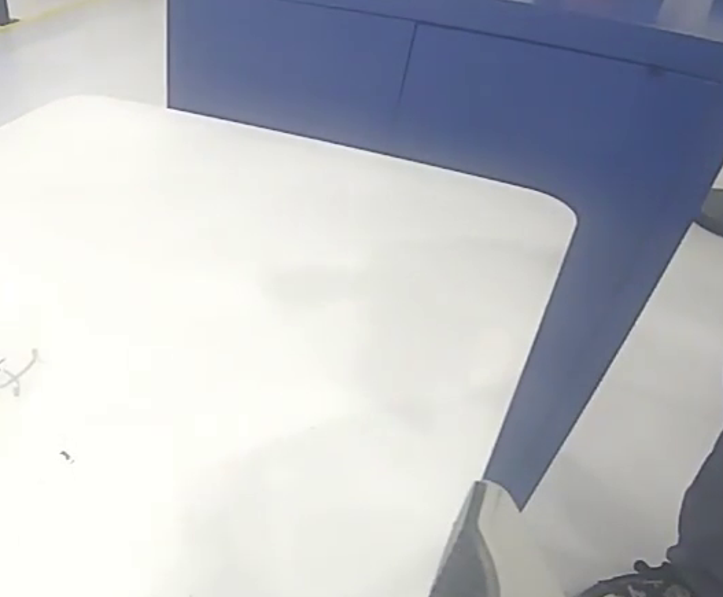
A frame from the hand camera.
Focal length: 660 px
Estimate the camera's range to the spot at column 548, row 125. About 30.7 in.
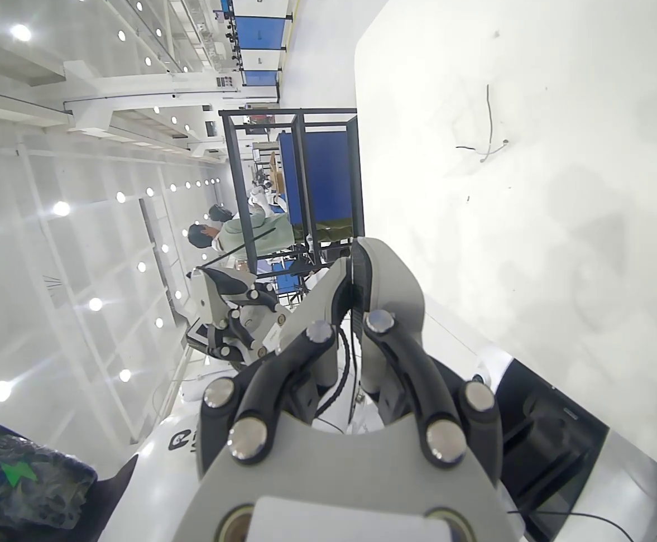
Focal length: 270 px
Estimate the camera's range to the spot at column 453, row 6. About 13.3 in.
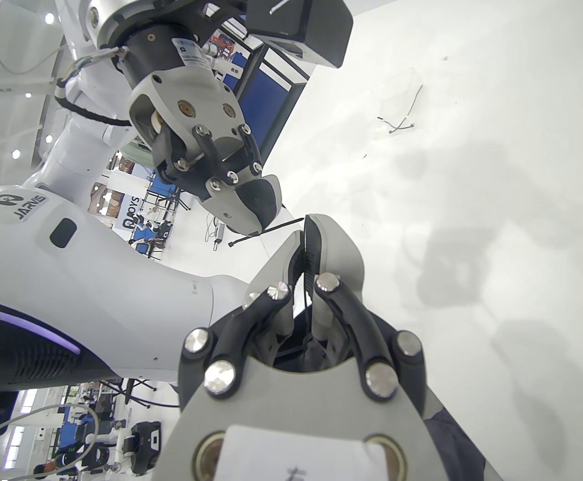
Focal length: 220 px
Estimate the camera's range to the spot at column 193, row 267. About 121.7 in.
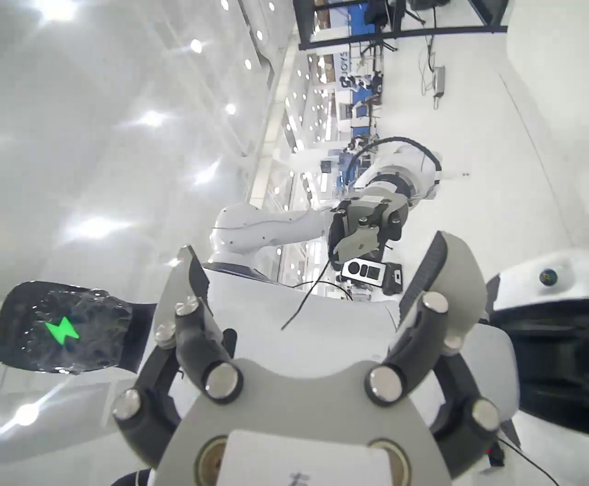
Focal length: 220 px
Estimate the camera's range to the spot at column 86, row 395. About 92.4 in.
